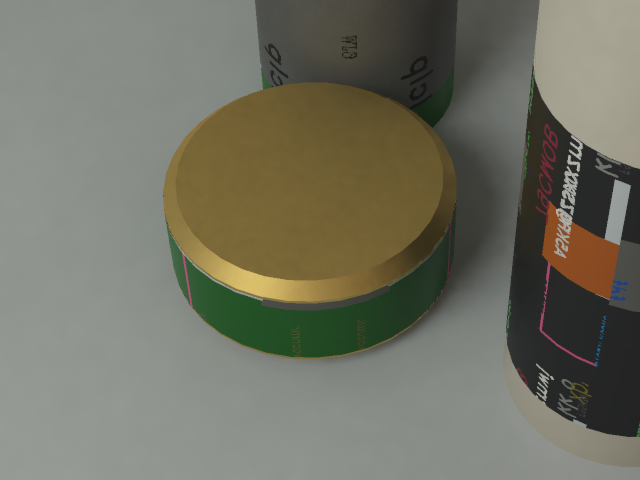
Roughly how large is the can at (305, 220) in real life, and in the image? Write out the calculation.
Actual size: about 8.2 cm
Edges: (166, 220), (455, 220)
Apparent size = 455 - 166 = 289 px
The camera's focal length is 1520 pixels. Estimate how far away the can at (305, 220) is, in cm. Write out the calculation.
Depth = focal length * actual size / apparent size = 1520 * 8.2 / 289 = 43.1 cm
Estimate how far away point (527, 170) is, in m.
0.363
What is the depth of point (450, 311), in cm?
44.7
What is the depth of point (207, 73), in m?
0.516
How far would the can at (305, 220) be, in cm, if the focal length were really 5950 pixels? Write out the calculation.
Depth = focal length * actual size / apparent size = 5950 * 8.2 / 289 = 168.8 cm
